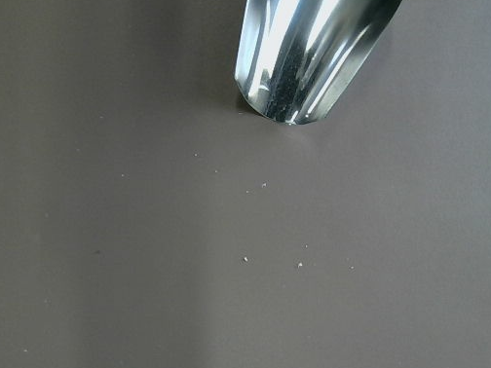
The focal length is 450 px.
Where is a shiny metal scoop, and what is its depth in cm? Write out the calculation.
Location: (319, 31)
Endpoints: (241, 25), (373, 47)
Apparent size = sqrt((373 - 241)^2 + (47 - 25)^2) = 134 px
Physical size: about 8.9 cm
Distance = focal length * physical size / apparent size = 450 * 8.9 / 134 = 29.9 cm
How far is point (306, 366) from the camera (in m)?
0.331
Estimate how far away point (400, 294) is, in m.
0.331
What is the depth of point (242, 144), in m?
0.325
